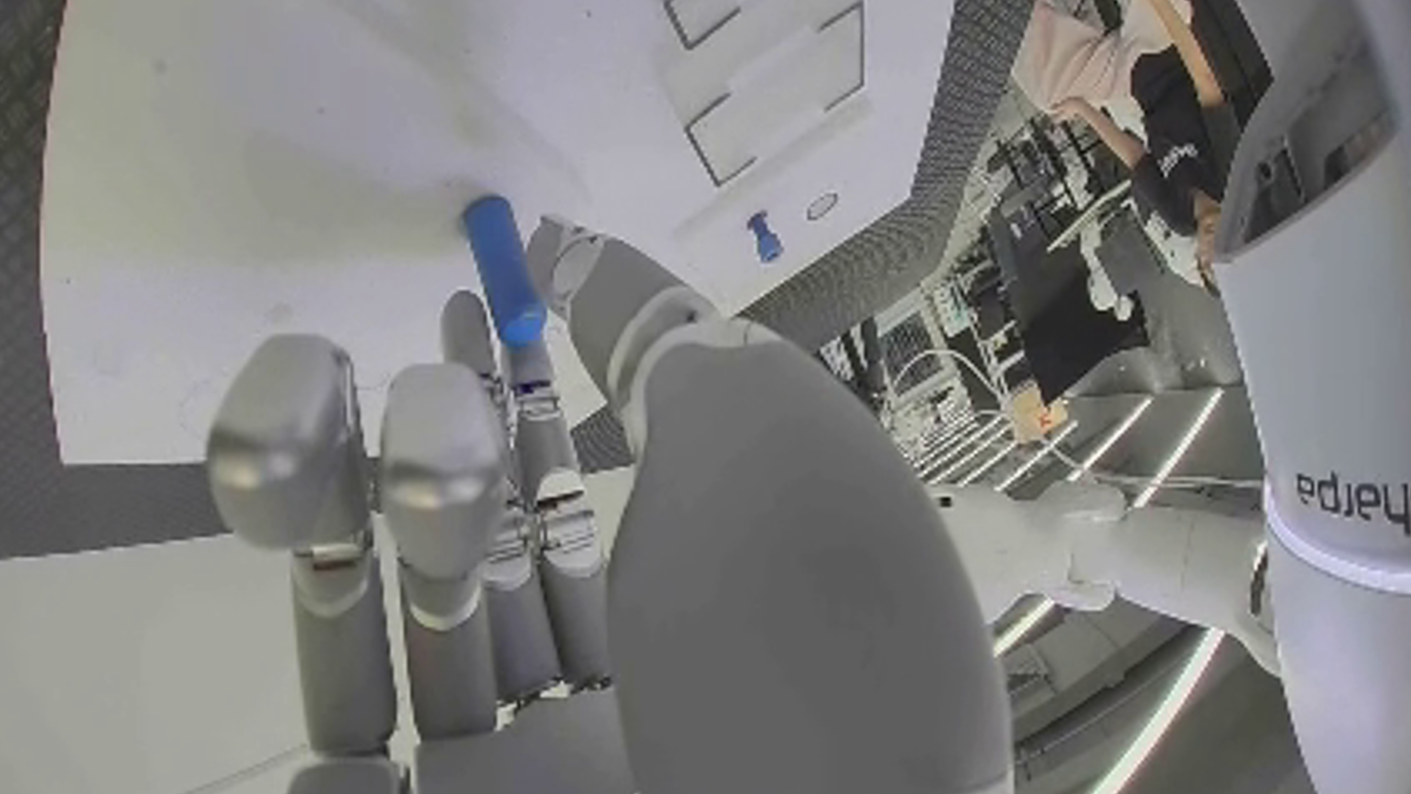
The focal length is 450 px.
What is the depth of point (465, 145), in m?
0.122
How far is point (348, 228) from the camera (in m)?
0.124
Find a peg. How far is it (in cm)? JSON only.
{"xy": [502, 271], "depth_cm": 12.7}
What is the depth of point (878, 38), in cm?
14.6
